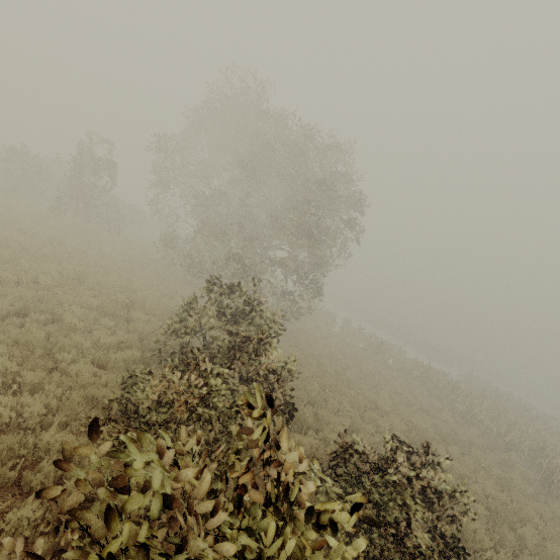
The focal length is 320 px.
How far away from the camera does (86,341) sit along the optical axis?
877cm

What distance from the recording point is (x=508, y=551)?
351 inches

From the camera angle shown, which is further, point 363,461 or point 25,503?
point 363,461

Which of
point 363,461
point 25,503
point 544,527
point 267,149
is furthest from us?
point 267,149

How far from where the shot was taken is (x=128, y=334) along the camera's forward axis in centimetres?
1083

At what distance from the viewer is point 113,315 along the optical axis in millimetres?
10735

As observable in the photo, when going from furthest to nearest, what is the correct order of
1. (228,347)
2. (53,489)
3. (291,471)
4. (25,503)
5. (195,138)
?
(195,138) > (228,347) > (25,503) > (291,471) > (53,489)

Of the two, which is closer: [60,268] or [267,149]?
[60,268]

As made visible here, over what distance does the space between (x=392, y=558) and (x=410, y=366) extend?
22.6 metres

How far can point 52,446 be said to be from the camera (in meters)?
5.77

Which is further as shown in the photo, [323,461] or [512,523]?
[512,523]

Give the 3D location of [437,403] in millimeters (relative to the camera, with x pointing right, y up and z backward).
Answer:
(9768, -7658, -20548)

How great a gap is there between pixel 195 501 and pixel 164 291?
14912 millimetres

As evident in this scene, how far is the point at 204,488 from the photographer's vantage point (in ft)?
7.03

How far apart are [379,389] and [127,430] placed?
15853 millimetres

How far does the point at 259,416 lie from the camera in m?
2.62

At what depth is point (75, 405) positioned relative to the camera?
21.0 ft

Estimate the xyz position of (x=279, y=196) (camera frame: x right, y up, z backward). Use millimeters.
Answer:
(-35, 5815, -22229)

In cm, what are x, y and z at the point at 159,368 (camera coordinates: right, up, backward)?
(-354, -258, -955)

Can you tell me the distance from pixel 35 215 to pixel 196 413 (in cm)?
2095

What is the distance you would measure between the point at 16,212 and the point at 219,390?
20.0 metres

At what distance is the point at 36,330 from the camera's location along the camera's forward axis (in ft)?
27.4
